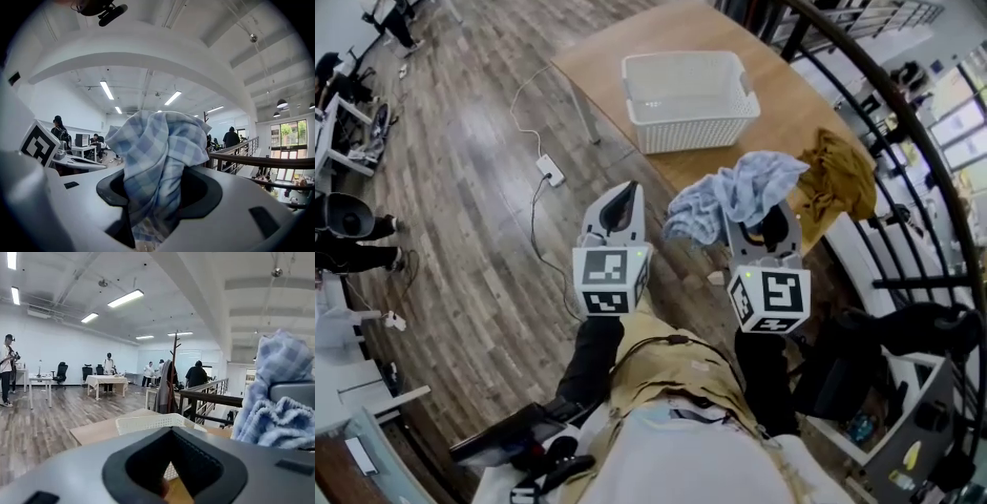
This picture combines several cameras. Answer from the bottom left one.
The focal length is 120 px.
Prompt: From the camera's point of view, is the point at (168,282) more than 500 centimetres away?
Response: No.

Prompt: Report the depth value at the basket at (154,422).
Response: 63 centimetres.

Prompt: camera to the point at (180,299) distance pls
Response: 347 centimetres.

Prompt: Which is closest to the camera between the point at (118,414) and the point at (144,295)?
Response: The point at (118,414).

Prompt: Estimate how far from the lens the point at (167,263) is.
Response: 76 centimetres.

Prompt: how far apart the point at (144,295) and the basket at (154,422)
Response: 410 centimetres.

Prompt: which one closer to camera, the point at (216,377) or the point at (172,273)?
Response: The point at (172,273).

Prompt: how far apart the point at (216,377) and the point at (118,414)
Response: 468 centimetres.

